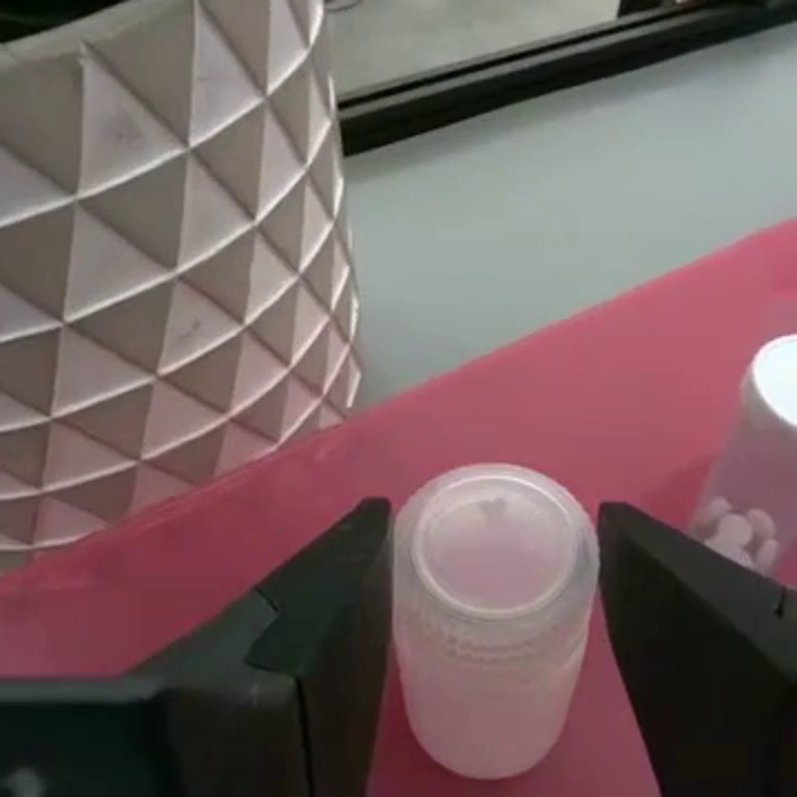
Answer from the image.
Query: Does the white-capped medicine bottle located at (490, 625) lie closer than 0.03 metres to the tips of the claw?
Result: Yes
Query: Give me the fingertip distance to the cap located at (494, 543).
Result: 0.2 centimetres
